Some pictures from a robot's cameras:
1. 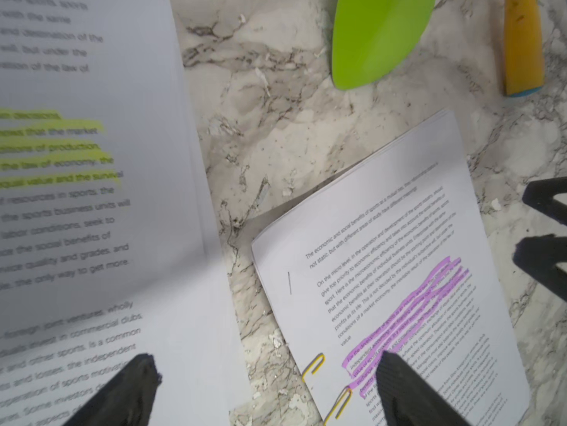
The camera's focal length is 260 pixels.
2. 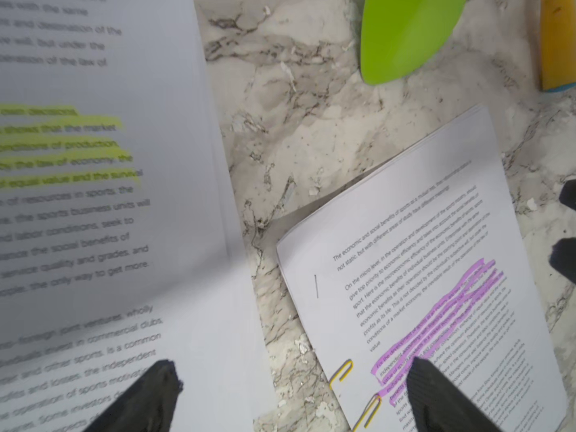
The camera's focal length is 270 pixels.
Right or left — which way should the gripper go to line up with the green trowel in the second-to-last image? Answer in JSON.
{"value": "right"}
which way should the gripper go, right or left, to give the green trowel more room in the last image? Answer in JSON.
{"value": "left"}
